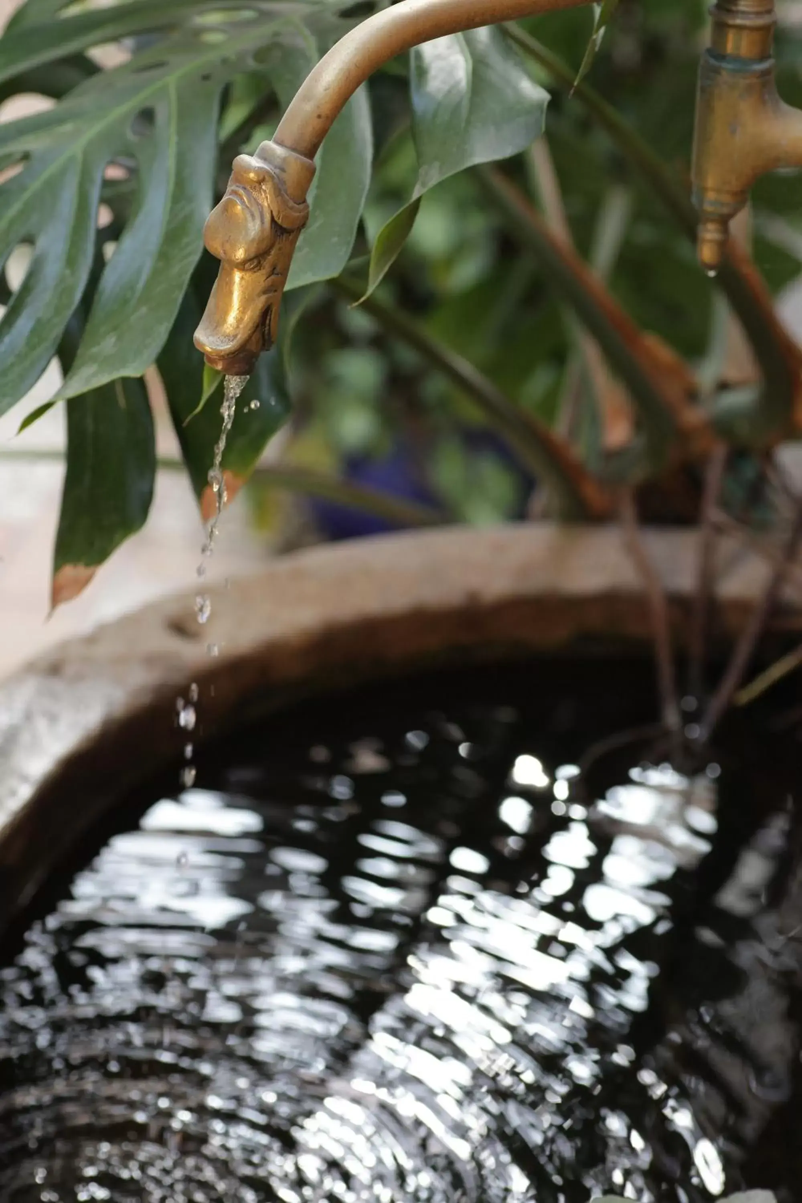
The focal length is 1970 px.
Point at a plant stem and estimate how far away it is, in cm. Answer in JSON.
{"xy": [607, 326], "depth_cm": 92.0}
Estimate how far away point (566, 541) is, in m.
0.970
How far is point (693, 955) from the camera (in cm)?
78.6
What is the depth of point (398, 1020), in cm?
75.9
